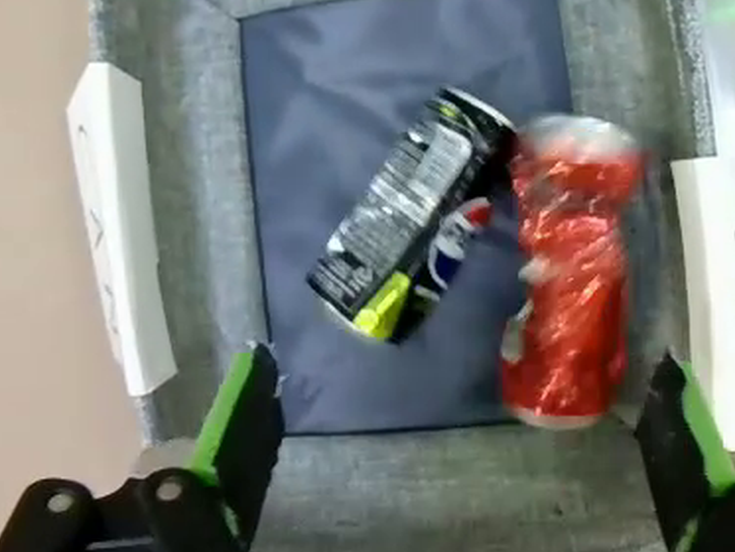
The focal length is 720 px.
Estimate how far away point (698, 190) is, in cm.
23.4
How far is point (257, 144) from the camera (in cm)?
34.5
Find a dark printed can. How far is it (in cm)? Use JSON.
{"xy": [412, 217], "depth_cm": 30.0}
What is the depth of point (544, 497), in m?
0.30
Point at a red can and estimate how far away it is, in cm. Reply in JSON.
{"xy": [572, 271], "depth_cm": 28.4}
